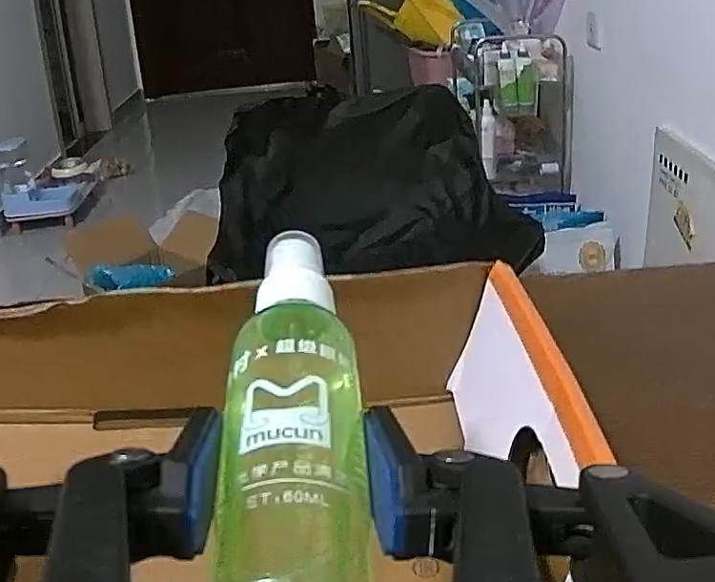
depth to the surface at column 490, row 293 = 29.5 cm
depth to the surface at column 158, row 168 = 307.3 cm
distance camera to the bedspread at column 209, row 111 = bedspread not visible
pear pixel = not in frame
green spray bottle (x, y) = column 296, row 455
